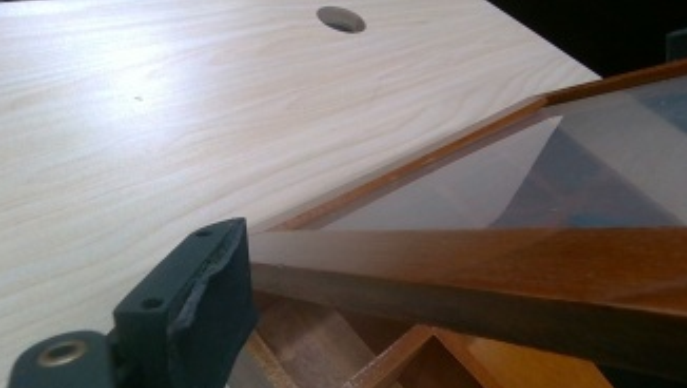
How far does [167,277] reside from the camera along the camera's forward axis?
71mm

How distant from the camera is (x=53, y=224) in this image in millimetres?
229

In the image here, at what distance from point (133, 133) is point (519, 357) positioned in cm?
25.9

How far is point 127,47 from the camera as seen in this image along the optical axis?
34.2cm

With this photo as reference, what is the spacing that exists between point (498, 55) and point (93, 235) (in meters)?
0.432

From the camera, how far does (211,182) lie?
273 mm

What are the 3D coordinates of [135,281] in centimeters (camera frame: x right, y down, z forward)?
(-9.9, 4.2, 21.9)

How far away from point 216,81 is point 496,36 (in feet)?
1.125

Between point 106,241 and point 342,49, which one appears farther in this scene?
point 342,49

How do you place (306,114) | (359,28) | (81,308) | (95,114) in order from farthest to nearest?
(359,28) → (306,114) → (95,114) → (81,308)

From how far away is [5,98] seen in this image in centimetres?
28.0

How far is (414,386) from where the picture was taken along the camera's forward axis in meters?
0.202

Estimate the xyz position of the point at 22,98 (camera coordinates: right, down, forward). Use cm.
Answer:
(-19.3, -5.7, 28.3)

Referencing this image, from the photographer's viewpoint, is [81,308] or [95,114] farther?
[95,114]

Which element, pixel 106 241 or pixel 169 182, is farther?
pixel 169 182

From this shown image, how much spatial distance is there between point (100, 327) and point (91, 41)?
0.749 ft

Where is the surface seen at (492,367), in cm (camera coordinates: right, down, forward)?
(7.7, 9.0, 22.8)

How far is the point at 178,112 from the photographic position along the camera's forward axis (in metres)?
0.307

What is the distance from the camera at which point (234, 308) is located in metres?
0.081

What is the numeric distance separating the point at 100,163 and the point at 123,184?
21mm

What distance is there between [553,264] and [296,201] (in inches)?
8.60

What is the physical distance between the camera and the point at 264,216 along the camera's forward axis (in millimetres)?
265

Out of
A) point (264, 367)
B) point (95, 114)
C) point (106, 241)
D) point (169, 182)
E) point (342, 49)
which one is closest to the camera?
point (264, 367)
